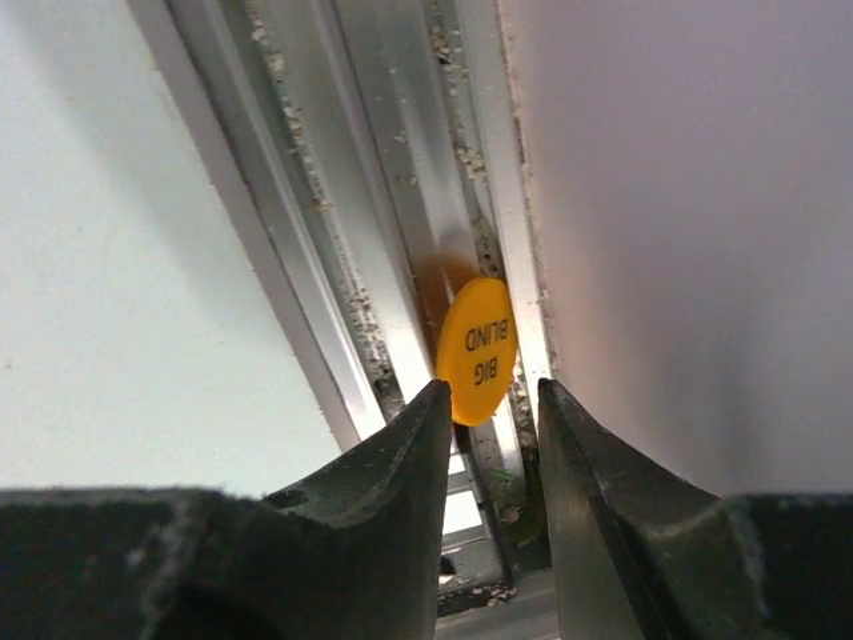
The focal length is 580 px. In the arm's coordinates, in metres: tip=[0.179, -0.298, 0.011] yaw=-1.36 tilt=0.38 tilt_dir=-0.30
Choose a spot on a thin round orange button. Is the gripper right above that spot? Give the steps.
Thin round orange button: pixel (476, 352)
Spot straight below the gripper: (473, 324)
Offset right in the picture ≈ 0.001 m
Offset up in the picture ≈ -0.010 m
Picture right, in the arm's axes = (cos(yaw), sin(yaw)) = (cos(-1.36), sin(-1.36)) = (0.209, -0.978)
Picture up, in the arm's axes = (-sin(yaw), cos(yaw)) = (0.978, 0.209)
Move = offset right × picture right + offset up × picture up = 0.001 × (0.209, -0.978) + (-0.010) × (0.978, 0.209) = (-0.010, -0.003) m
Target = tip + move = (0.179, -0.298) + (-0.010, -0.003) = (0.169, -0.301) m
Length of the move = √((-0.010)² + (-0.003)²) = 0.010 m
Lined up (within 0.02 m)? 0.010 < 0.02, so yes
